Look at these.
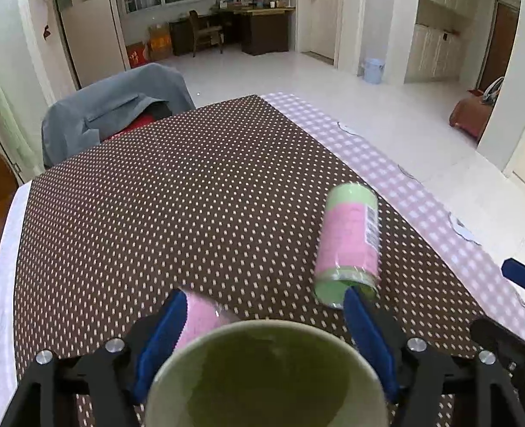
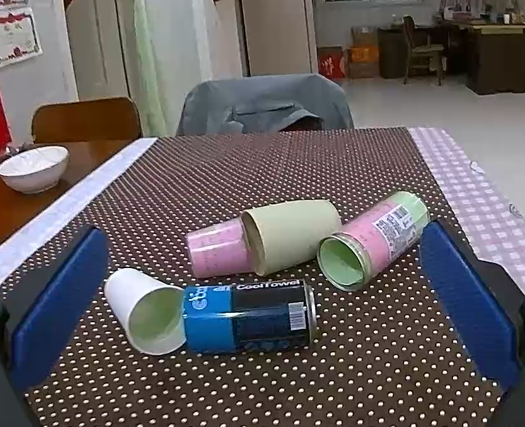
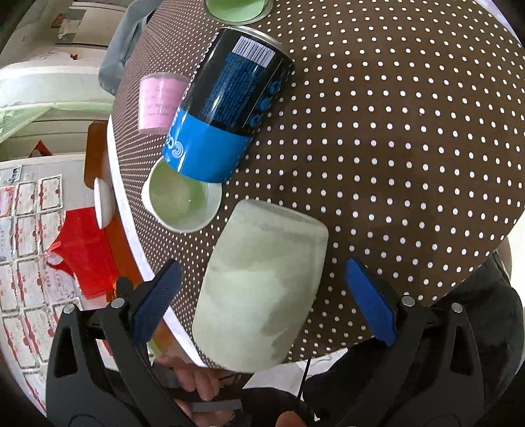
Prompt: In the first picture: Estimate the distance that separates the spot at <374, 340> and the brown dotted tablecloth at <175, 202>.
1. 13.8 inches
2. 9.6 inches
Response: 1

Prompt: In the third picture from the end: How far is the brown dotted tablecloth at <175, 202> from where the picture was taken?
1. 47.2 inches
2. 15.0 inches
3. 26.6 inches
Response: 2

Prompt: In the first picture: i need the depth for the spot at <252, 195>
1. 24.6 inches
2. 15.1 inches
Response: 2

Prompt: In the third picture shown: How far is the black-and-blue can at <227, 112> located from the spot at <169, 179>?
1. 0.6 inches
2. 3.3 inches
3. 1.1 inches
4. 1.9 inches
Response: 2

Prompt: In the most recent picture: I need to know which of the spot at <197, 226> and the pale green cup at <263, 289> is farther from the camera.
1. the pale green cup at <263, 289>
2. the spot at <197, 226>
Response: 2

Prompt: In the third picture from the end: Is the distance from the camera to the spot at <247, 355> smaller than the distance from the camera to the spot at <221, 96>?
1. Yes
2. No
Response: 1

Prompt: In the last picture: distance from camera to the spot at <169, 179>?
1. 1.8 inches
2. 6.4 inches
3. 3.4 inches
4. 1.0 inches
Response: 2

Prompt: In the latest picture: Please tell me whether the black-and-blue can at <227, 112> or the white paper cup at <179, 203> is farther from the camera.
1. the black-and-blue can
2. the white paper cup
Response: 2

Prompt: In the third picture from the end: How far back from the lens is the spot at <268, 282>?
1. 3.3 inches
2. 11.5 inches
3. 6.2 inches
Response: 2

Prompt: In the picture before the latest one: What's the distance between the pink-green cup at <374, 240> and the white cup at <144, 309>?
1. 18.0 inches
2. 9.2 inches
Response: 2

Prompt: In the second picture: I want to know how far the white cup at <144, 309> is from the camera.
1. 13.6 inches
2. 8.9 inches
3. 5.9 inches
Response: 1

